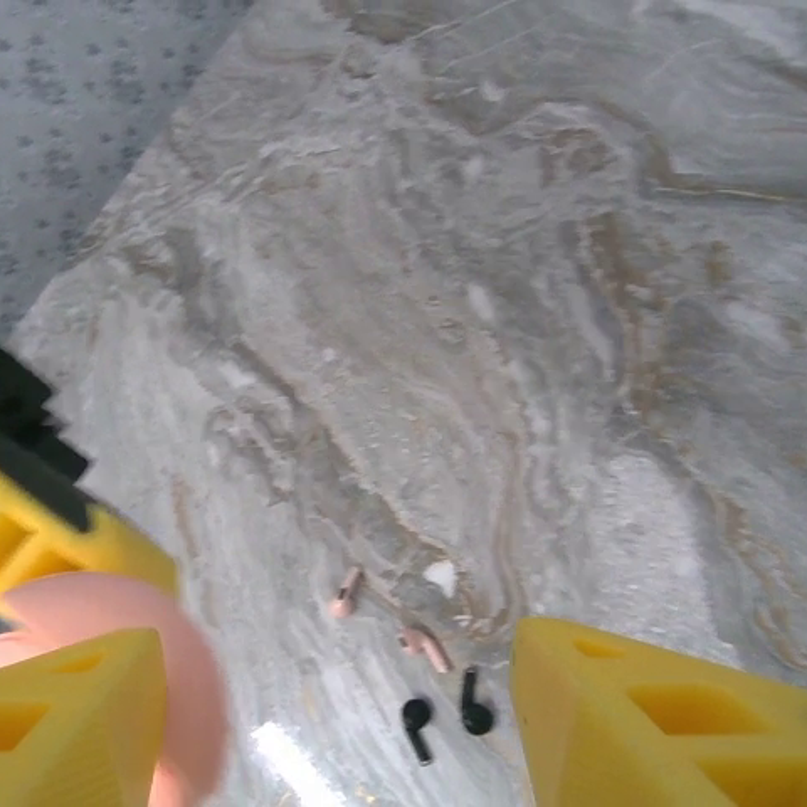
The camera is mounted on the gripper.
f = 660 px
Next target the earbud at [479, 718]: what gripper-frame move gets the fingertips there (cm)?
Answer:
Right 7.8 centimeters, down 22.3 centimeters, forward 16.9 centimeters
